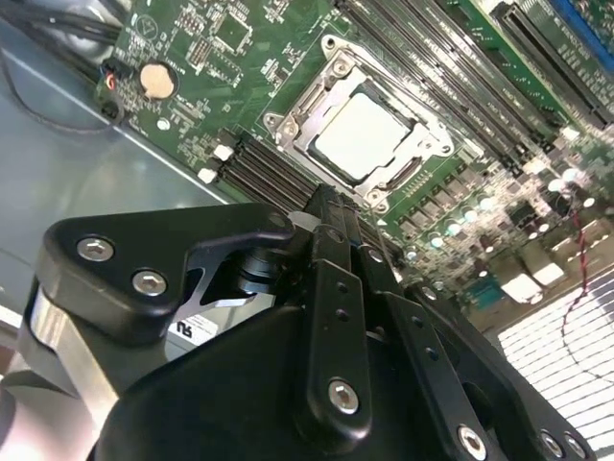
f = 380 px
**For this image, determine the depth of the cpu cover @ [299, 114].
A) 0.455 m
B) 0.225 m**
B

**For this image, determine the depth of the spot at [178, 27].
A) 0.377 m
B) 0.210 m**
B

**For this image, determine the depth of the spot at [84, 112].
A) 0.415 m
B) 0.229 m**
B

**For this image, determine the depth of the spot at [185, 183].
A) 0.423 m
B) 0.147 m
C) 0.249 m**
C

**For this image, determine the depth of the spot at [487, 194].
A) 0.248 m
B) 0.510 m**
A

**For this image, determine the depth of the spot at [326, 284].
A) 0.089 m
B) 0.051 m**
A

